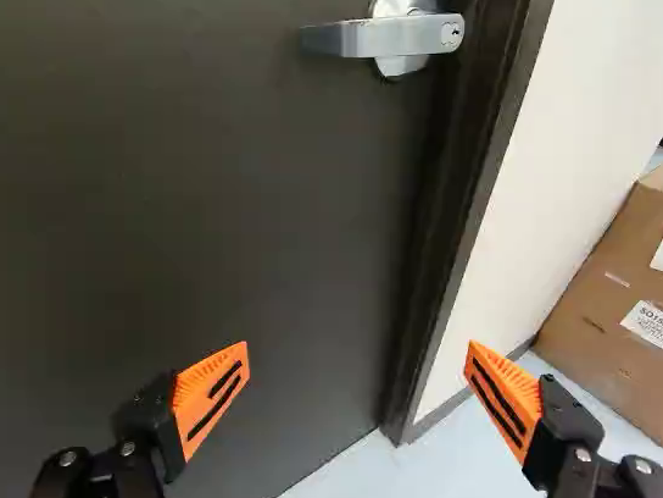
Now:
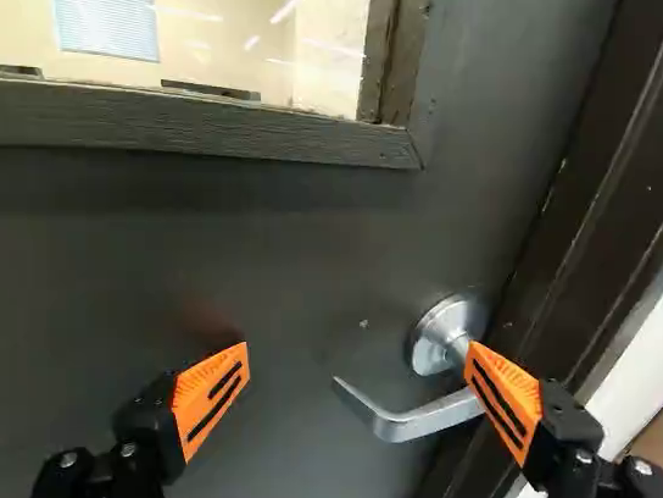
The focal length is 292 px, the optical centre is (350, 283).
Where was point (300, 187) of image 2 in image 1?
out of view
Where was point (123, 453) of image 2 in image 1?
on the gripper
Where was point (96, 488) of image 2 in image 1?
on the gripper
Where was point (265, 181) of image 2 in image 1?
out of view
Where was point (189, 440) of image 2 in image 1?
on the gripper
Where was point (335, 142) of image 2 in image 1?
out of view
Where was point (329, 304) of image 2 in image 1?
out of view
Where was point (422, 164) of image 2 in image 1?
out of view
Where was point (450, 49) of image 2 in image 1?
out of view
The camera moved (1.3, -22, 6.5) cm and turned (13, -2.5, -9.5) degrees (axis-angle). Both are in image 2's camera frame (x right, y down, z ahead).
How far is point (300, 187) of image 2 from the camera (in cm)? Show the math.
In image 1: out of view, so can't triangulate
Depth by eye ≈ 15.1 cm
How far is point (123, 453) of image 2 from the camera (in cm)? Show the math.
In image 1: it moves with the camera, so can't triangulate
Depth by eye ≈ 10.0 cm
